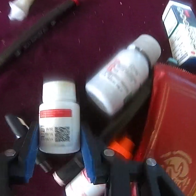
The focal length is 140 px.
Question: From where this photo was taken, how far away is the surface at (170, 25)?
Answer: 14.8 cm

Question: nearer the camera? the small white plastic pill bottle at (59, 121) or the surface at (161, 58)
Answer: The small white plastic pill bottle at (59, 121)

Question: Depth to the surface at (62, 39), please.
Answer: 14.7 cm

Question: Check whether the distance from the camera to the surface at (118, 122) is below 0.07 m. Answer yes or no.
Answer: No

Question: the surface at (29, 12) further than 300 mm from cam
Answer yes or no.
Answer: No

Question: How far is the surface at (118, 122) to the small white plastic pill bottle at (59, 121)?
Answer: 4.6 cm

